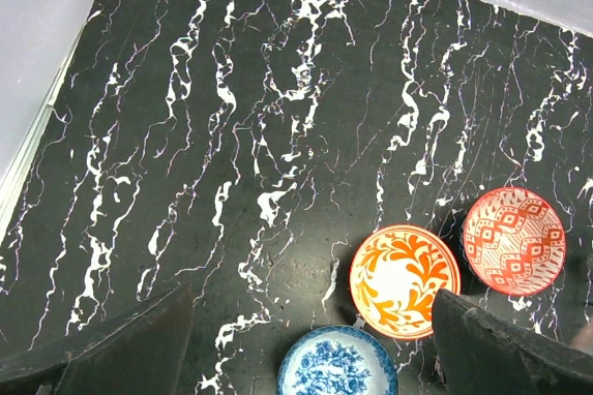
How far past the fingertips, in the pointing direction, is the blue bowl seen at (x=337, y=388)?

Approximately 7.7 cm.

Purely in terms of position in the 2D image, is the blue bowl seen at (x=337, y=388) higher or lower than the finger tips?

Lower.

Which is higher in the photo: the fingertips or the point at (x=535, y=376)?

The fingertips.

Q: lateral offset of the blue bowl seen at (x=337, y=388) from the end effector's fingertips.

Right 2.5 cm.

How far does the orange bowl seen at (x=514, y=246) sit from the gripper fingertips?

Approximately 39.9 cm.

